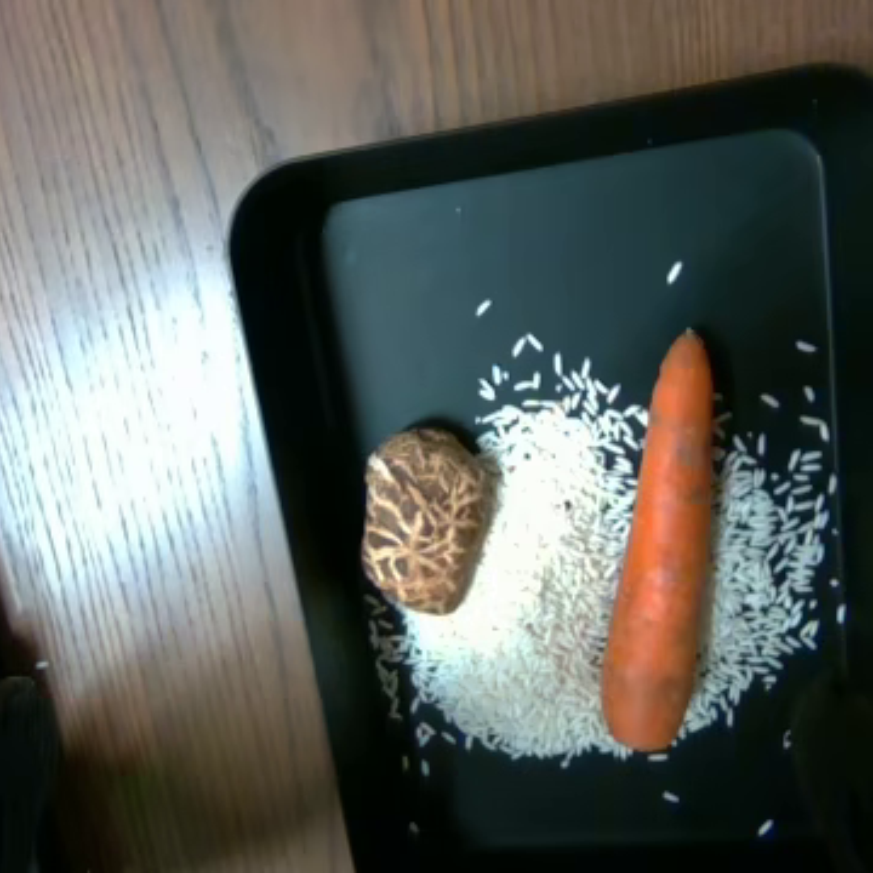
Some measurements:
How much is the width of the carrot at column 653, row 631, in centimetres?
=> 2.4 centimetres or so.
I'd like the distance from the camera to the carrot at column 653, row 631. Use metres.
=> It's about 0.249 metres away.
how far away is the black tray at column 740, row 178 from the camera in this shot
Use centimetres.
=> Approximately 23.7 centimetres.
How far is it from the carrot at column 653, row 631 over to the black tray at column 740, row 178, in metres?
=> My estimate is 0.142 metres.
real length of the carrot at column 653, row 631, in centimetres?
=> I'd say 13.5 centimetres.
